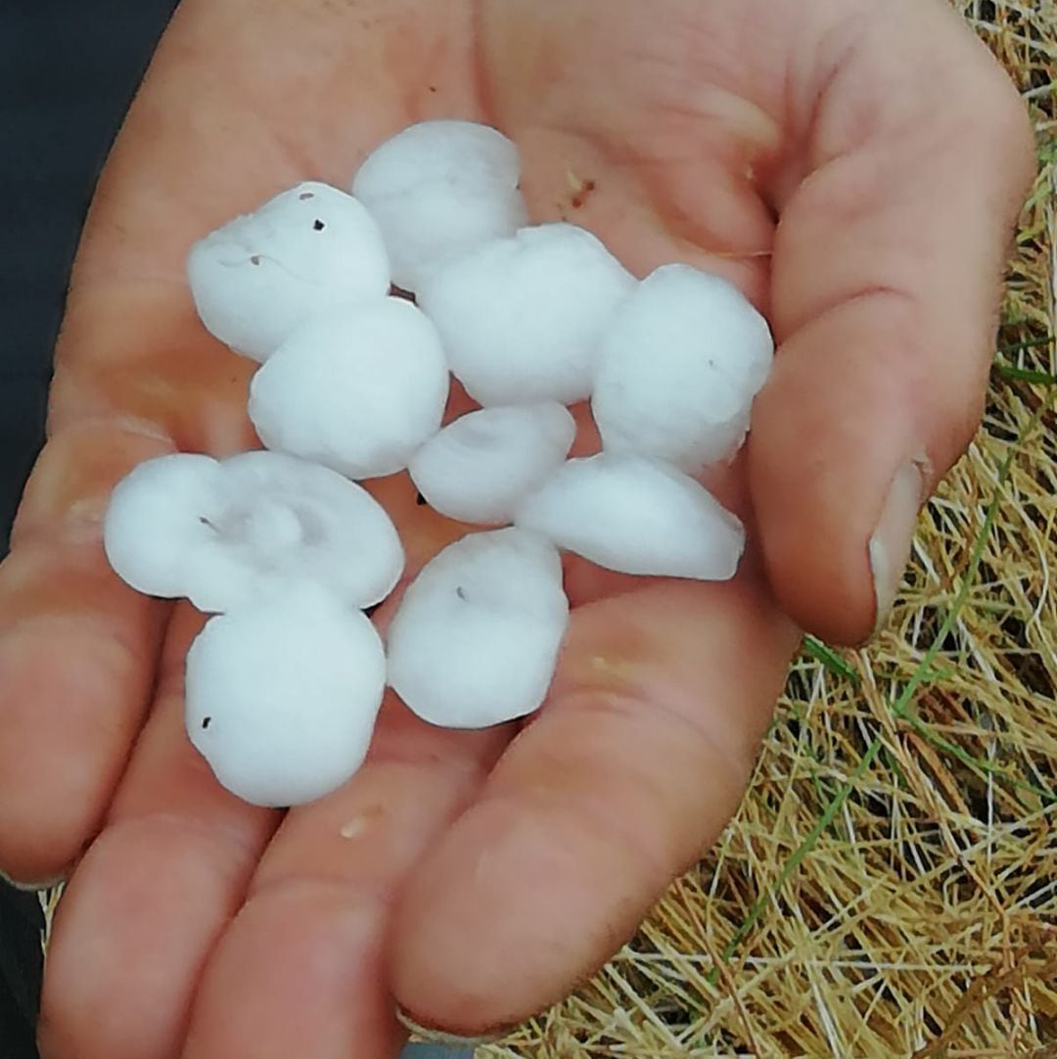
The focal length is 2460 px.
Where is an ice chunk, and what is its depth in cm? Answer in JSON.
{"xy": [248, 530], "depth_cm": 24.8}
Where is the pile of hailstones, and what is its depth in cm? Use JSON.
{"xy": [469, 465], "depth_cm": 25.3}
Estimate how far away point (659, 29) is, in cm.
27.9
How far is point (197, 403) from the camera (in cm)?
26.9
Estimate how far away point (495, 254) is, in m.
0.267
